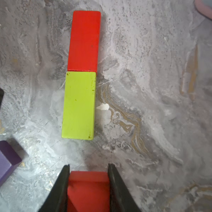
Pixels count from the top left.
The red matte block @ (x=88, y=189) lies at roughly 75 mm from the camera.
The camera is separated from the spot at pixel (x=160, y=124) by 126 mm.
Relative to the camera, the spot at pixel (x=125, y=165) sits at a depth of 121 mm.
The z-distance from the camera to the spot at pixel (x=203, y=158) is 125 mm.
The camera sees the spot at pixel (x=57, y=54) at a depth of 129 mm.
